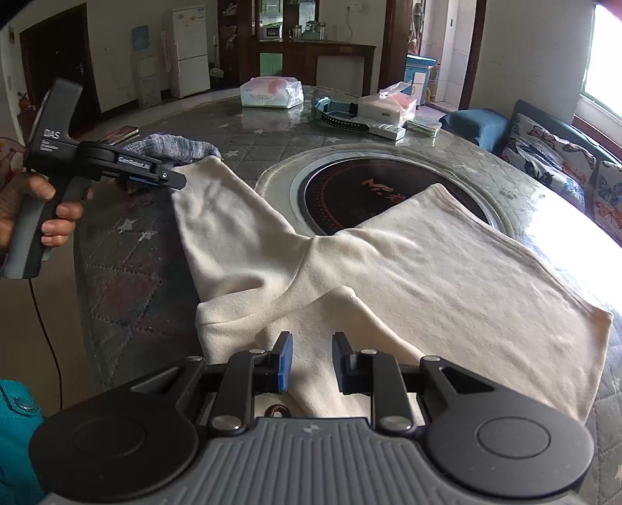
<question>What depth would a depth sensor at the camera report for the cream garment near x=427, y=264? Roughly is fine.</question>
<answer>243mm</answer>
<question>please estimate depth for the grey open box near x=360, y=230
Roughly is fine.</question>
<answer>I don't see any grey open box in this image.</answer>
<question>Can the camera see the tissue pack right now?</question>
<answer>yes</answer>
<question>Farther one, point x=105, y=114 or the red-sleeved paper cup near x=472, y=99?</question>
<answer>I'd need a view that shows the red-sleeved paper cup, and this one doesn't.</answer>
